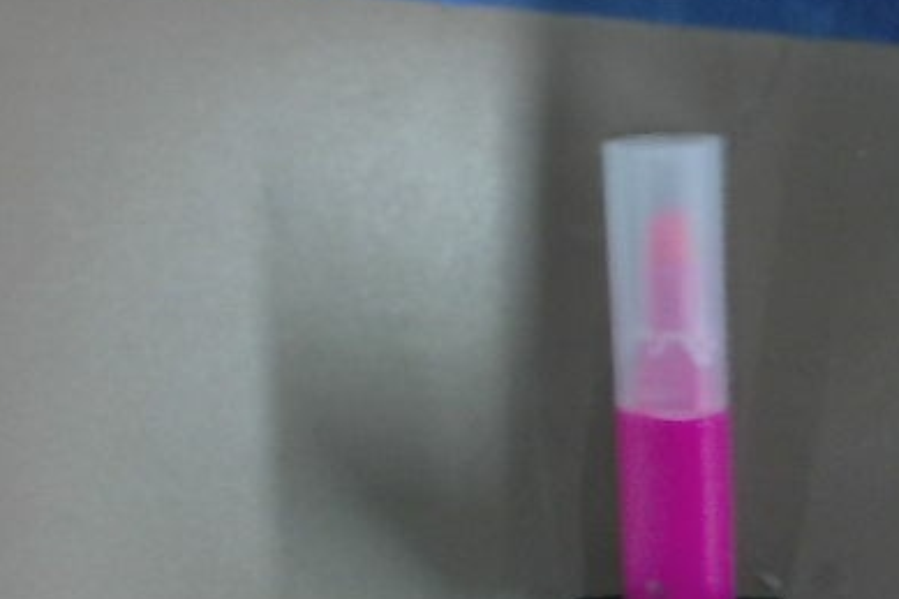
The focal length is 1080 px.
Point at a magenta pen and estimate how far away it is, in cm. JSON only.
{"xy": [664, 176], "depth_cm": 13.6}
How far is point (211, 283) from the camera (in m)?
0.153
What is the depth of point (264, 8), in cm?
14.3
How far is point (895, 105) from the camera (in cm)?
14.7
